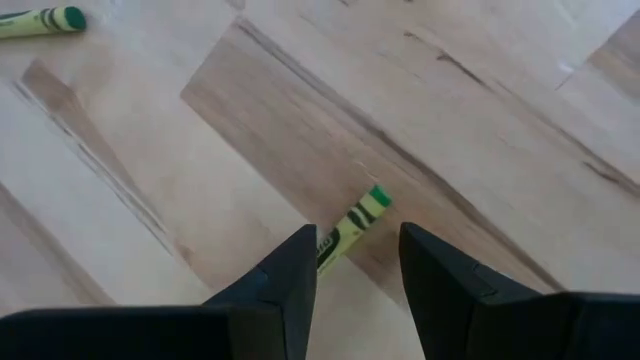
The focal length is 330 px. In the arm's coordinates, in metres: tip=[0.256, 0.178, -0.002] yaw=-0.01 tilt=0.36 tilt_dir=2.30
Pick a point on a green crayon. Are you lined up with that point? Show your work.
Green crayon: at (352, 225)
Where the gripper would land: (358, 235)
Gap right in the image ≈ -0.002 m
Gap up in the image ≈ 0.003 m
Image right, in the arm's axes = (cos(yaw), sin(yaw)) = (cos(-0.01), sin(-0.01)) = (1.000, -0.010)
Image up, in the arm's axes = (-sin(yaw), cos(yaw)) = (0.010, 1.000)
Move = gap right × image right + gap up × image up = -0.002 × (1.000, -0.010) + 0.003 × (0.010, 1.000) = (-0.002, 0.003) m
Goal = tip + move = (0.256, 0.178) + (-0.002, 0.003) = (0.254, 0.181) m
Distance to move = √((-0.002)² + 0.003²) = 0.004 m
Lined up (within 0.02 m)? 0.004 < 0.02, so yes
